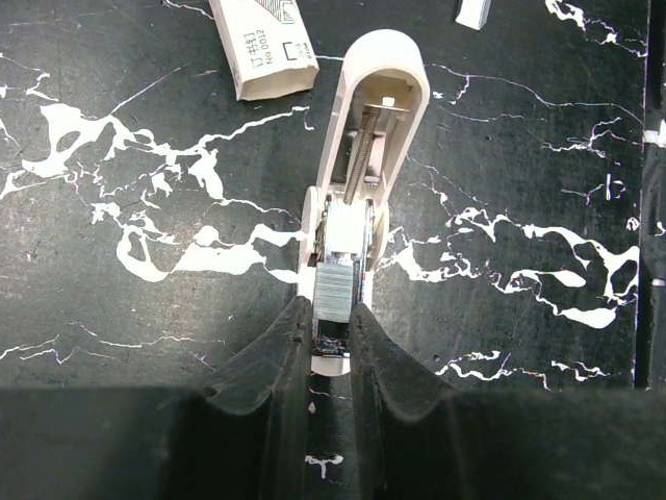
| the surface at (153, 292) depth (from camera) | 16.0 cm |
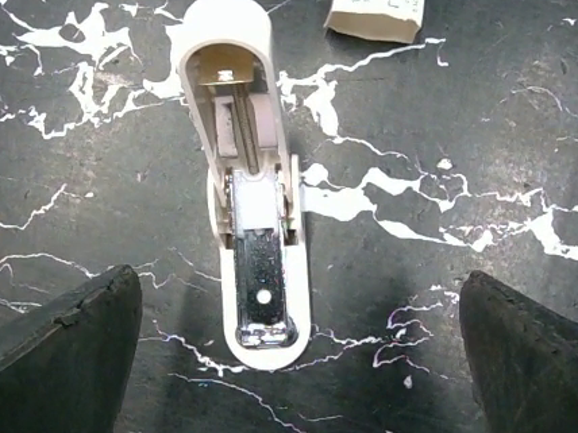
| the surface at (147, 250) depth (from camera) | 19.7 cm |
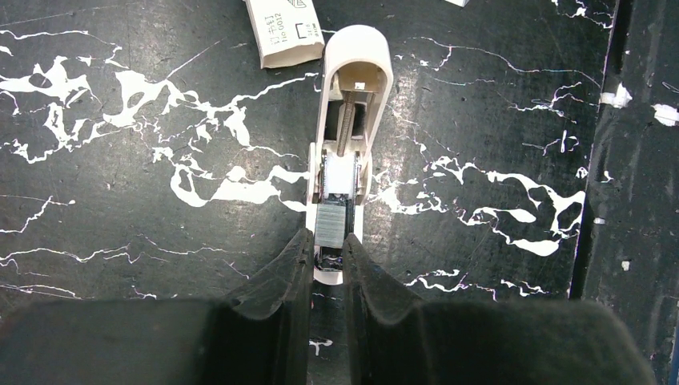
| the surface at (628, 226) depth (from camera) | 19.4 cm |
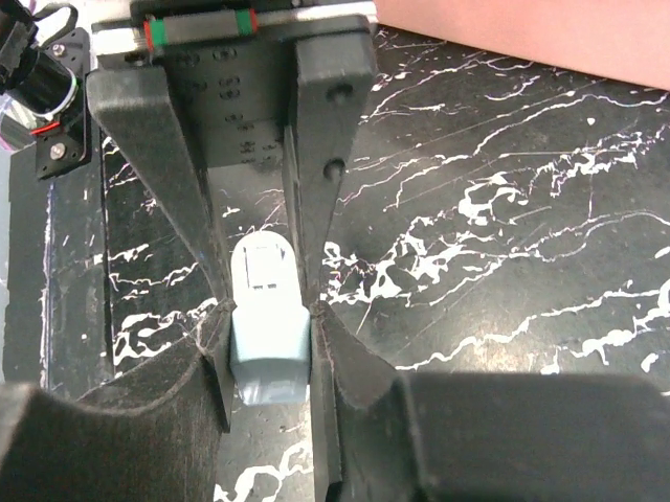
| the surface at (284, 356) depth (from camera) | 11.5 cm |
